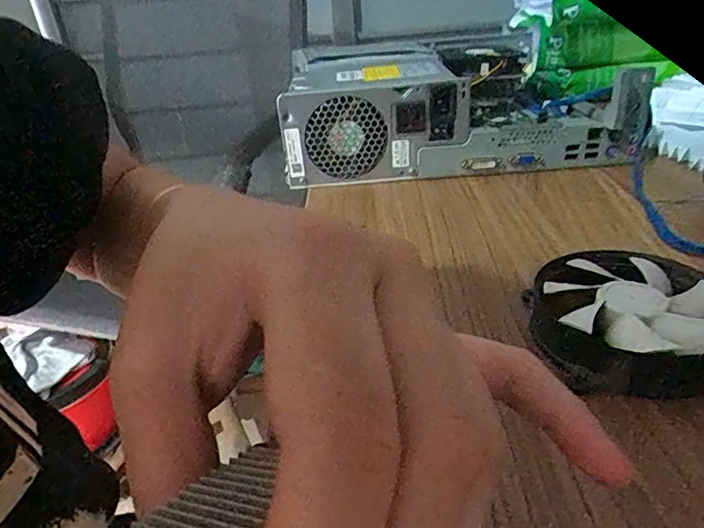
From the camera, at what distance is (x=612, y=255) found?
295mm

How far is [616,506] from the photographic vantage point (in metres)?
0.190

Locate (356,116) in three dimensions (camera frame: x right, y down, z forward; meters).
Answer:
(0.004, -0.130, 0.457)

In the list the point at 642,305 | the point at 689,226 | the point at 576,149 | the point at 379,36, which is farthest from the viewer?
the point at 379,36

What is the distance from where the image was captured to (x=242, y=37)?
1059 millimetres

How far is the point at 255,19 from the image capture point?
1.028 metres

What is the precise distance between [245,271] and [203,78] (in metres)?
1.168

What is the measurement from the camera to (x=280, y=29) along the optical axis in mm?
998

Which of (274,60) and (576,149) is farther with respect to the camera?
(274,60)

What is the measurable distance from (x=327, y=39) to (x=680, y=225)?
130.7 cm

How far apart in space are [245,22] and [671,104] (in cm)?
80.7

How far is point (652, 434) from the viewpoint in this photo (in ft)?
0.691

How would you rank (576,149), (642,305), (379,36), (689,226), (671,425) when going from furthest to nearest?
(379,36) → (576,149) → (689,226) → (642,305) → (671,425)

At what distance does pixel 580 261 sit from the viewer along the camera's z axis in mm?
291

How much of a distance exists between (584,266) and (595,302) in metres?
0.036

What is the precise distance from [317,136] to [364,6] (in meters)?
0.998

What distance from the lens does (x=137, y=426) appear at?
10.6 cm

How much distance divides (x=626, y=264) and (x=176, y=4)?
1.075m

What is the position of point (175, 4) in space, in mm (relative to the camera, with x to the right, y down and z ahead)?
(-363, -534, 1067)

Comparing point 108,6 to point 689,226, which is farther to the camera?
point 108,6

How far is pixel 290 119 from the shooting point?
0.455 m

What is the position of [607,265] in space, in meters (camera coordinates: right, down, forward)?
(0.144, 0.001, 0.293)
